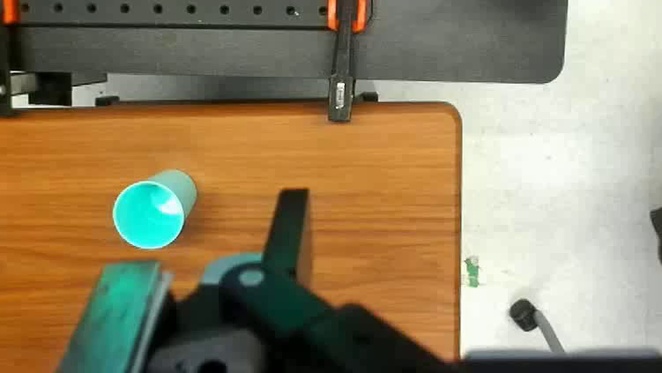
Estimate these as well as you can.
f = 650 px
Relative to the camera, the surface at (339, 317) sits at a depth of 3.9in.
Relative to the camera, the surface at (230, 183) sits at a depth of 20.7in.
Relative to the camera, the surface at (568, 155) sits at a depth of 50.0in.
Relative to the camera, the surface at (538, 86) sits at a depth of 49.2in.
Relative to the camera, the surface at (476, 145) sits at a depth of 50.6in.
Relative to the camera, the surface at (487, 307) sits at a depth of 53.3in.
